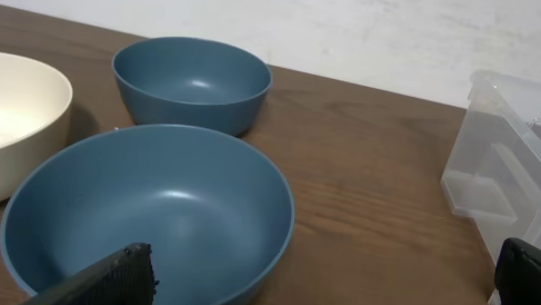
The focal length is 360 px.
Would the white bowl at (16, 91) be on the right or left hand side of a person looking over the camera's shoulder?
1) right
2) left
2) left
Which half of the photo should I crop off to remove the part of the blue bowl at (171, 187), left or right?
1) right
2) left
2) left
